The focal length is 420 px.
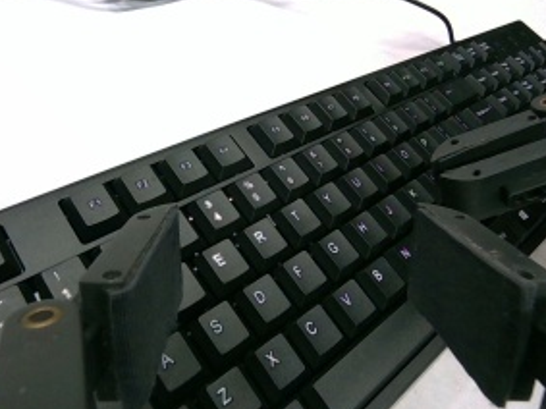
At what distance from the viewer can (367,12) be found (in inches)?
12.74

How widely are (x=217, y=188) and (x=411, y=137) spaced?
0.118 metres

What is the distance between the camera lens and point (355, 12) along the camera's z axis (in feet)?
1.046

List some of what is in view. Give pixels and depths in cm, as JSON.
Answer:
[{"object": "letter keys", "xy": [298, 253], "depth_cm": 16.0}]

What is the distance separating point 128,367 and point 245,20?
251mm

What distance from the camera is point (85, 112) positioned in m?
0.193

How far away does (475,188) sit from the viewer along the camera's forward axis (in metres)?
0.151

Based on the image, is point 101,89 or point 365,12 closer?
point 101,89

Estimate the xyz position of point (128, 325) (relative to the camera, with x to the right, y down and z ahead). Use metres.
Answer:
(-0.024, 0.020, 0.068)

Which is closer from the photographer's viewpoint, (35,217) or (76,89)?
(35,217)

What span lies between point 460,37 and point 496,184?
24.2cm

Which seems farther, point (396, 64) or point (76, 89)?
point (396, 64)

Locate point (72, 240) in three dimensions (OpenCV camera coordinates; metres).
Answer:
(-0.068, 0.012, 0.139)

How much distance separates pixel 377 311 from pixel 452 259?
0.080 metres

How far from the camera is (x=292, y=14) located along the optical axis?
29.2 centimetres

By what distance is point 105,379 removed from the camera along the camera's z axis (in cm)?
6.9

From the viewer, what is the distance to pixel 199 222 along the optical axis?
0.157m

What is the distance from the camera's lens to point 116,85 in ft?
0.682
